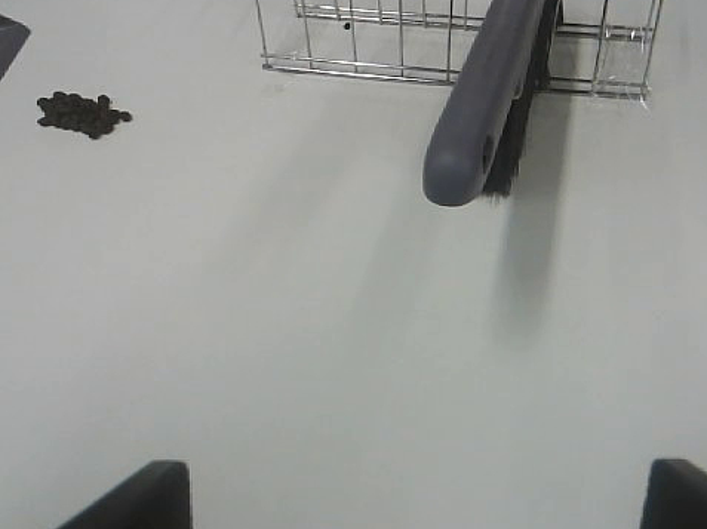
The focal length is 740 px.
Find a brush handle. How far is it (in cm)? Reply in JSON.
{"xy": [466, 138], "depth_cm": 32.4}
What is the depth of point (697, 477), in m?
0.110
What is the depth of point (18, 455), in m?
0.378
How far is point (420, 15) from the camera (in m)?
0.628
